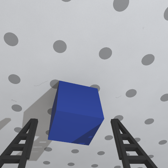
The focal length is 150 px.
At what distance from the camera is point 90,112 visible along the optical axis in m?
0.138

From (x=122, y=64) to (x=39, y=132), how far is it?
146 millimetres

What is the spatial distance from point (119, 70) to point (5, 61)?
114 mm

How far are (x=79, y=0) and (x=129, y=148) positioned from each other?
118 mm

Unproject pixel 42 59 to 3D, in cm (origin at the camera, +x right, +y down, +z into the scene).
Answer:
(-4.0, -2.3, 14.6)

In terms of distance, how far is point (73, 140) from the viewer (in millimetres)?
153

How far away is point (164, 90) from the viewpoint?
17.9cm

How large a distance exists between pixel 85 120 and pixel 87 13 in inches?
3.61

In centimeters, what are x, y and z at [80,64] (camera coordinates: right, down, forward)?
(-0.3, -1.9, 15.2)

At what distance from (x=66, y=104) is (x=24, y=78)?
0.057 m

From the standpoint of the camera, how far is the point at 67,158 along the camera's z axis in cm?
25.8

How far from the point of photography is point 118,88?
174 mm

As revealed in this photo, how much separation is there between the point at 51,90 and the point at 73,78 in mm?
29

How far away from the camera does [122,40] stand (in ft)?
0.459

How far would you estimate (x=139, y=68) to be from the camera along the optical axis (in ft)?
0.523

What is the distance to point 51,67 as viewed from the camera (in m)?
0.151

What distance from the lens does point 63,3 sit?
4.66 inches

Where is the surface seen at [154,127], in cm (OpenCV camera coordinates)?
(9.8, 6.1, 22.0)
